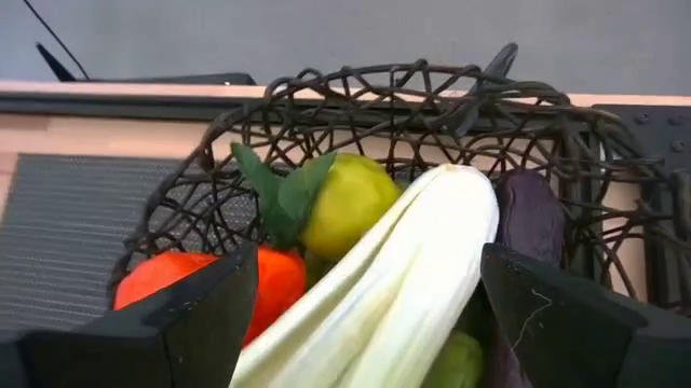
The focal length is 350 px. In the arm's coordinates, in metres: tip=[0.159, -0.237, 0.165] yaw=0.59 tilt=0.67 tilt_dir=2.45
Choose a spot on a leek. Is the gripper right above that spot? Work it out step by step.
Leek: at (400, 268)
Spot straight below the gripper: (390, 267)
Error right in the image ≈ 0.004 m
Error up in the image ≈ -0.001 m
Image right, in the arm's axes = (cos(yaw), sin(yaw)) = (cos(0.59), sin(0.59)) = (0.831, 0.556)
Image up, in the arm's axes = (-sin(yaw), cos(yaw)) = (-0.556, 0.831)
Move = error right × image right + error up × image up = 0.004 × (0.831, 0.556) + (-0.001) × (-0.556, 0.831) = (0.004, 0.001) m
Target = tip + move = (0.159, -0.237) + (0.004, 0.001) = (0.163, -0.236) m
Length of the move = √(0.004² + 0.001²) = 0.004 m
Lined up (within 0.02 m)? 0.004 < 0.02, so yes
